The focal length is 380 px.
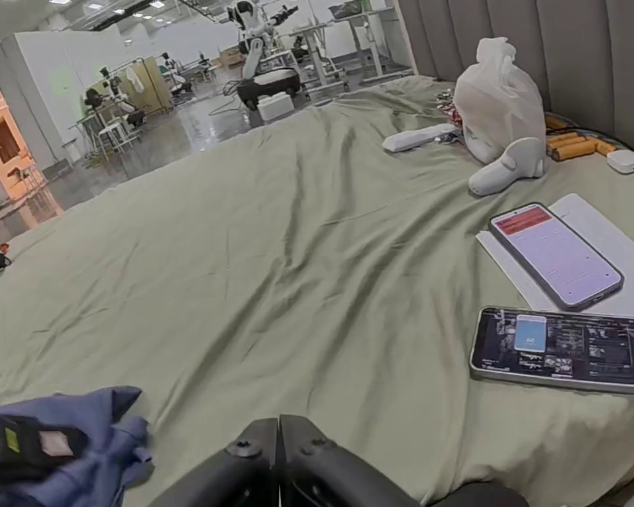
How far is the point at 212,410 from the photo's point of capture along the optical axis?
311mm

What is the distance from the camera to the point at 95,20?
596.3cm

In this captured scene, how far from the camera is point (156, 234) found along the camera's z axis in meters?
0.682

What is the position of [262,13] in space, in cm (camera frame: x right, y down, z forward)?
(-55.9, -265.4, 359.1)

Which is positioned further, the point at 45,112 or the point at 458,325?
the point at 45,112

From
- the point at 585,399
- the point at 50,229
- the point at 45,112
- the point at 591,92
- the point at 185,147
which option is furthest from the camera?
the point at 45,112

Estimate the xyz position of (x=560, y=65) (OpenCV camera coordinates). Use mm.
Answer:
(437, -329, 528)

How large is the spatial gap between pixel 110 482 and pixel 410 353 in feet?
0.905

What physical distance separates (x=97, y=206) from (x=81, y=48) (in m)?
7.780

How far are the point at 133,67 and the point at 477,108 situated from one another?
7.798 meters

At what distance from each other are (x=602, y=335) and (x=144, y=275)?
1.961 ft

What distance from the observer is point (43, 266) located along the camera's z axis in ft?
2.485

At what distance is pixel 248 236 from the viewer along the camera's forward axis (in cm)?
56.3

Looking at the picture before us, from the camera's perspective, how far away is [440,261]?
39.4 cm

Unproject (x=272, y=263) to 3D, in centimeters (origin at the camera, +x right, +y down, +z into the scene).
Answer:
(-5.7, 1.2, 48.1)

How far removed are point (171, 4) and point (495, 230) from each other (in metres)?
8.357

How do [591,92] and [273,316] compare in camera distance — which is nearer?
[273,316]

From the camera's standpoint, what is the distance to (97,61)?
6348 mm

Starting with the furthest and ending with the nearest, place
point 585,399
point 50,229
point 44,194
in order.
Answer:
point 44,194 → point 50,229 → point 585,399

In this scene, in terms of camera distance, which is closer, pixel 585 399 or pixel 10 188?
pixel 585 399

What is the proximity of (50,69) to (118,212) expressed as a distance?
7601mm

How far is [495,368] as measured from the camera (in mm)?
263

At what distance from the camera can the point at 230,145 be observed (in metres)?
1.071
